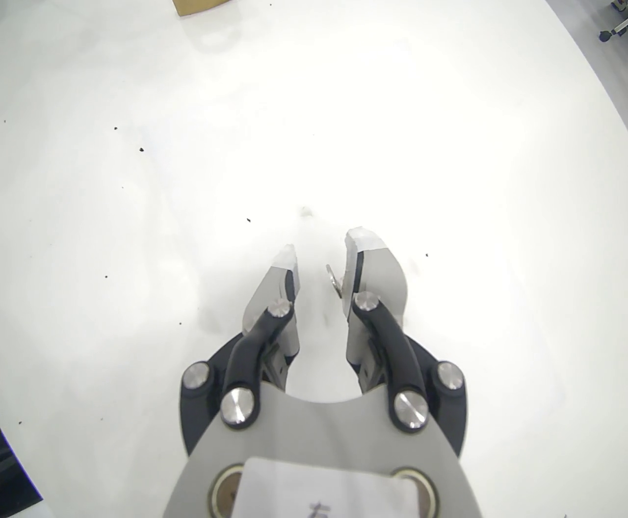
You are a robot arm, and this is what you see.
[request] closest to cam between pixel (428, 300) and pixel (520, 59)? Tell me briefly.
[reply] Depth-wise, of pixel (428, 300) and pixel (520, 59), the nearer is pixel (428, 300).
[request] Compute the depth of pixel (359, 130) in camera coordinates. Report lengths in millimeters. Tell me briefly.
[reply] The camera sees pixel (359, 130) at a depth of 166 millimeters.
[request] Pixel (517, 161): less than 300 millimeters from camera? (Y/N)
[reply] Y
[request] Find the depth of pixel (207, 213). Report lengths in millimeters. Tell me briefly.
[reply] The depth of pixel (207, 213) is 150 millimeters.
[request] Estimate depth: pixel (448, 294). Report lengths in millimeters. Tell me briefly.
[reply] Pixel (448, 294) lies at roughly 161 millimeters from the camera.
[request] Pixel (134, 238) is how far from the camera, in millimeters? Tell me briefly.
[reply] The camera sees pixel (134, 238) at a depth of 145 millimeters.
